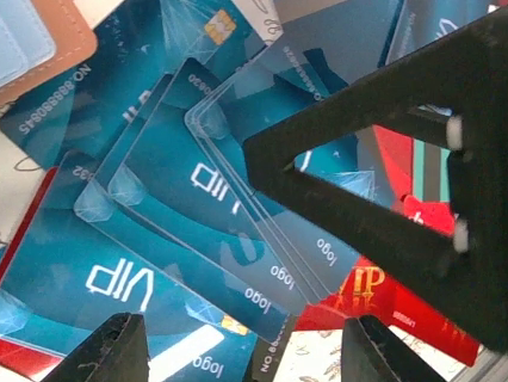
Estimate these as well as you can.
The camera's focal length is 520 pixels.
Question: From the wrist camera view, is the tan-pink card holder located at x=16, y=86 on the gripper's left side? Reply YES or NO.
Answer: YES

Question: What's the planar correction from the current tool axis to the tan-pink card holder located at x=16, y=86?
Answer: It's 0.062 meters left and 0.030 meters up in the gripper's frame.

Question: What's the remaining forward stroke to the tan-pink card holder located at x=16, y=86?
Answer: Around 0.061 meters to go.

